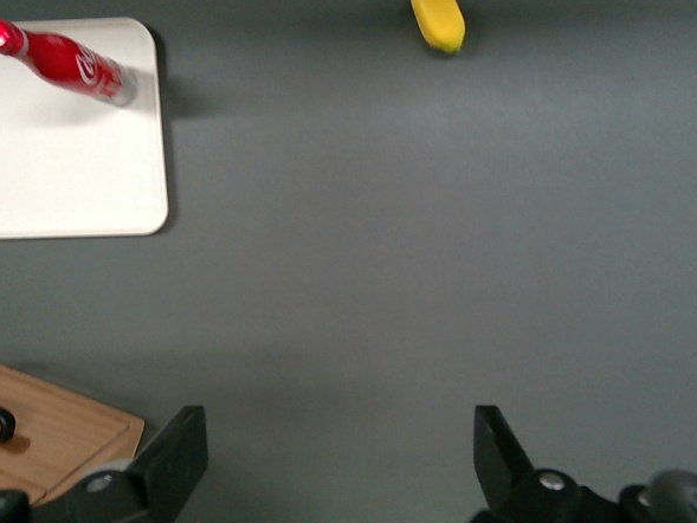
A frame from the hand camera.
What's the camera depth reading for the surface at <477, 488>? 63.0 cm
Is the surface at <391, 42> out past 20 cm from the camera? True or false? True
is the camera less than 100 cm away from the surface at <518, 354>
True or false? True
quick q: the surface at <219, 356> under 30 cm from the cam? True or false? False
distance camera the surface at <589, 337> 59.5 cm
